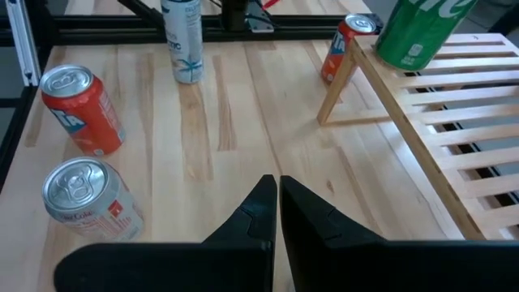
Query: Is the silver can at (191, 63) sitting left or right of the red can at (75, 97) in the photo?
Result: Right.
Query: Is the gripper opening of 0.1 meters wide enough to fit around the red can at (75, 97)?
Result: Yes.
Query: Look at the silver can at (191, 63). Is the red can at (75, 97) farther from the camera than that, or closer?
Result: Closer.
